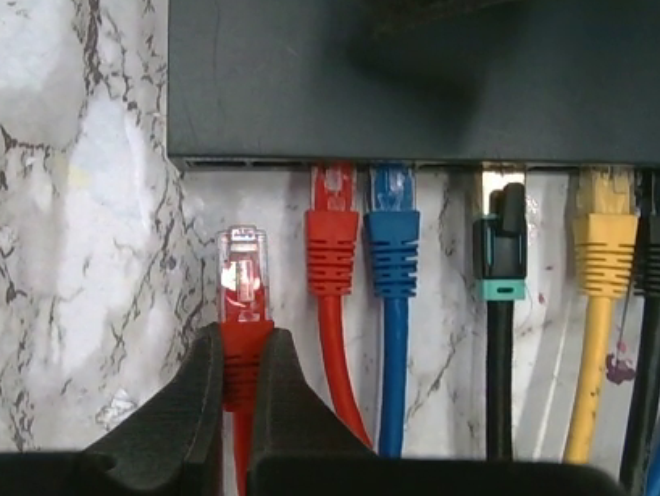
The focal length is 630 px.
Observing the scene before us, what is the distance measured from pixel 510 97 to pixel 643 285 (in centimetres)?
6.1

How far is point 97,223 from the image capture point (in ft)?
0.558

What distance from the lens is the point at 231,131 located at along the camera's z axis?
5.90 inches

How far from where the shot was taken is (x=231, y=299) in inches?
5.66

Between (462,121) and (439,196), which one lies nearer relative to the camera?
(462,121)

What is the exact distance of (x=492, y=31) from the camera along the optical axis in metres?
0.159

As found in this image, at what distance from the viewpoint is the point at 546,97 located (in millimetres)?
159

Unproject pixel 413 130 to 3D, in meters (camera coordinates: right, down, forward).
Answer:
(0.020, -0.028, 0.155)

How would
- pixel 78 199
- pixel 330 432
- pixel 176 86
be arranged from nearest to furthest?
pixel 330 432 → pixel 176 86 → pixel 78 199

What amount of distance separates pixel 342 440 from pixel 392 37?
0.106 meters

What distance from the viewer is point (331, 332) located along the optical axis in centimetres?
16.1

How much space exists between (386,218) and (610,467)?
0.098 m

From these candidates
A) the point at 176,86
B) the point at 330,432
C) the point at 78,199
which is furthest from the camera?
the point at 78,199

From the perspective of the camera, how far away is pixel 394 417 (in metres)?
0.164

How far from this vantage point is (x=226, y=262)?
145 millimetres

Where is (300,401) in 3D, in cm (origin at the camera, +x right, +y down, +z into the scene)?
(-0.5, 2.4, 9.8)

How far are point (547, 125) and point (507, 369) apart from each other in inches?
2.43

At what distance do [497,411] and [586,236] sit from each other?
5.1cm

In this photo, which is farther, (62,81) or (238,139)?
(62,81)

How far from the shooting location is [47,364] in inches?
6.57

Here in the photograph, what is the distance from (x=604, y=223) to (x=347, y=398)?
0.079 m

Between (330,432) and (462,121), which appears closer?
(330,432)

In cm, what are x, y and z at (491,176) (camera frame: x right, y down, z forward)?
(4.1, -1.8, 16.7)
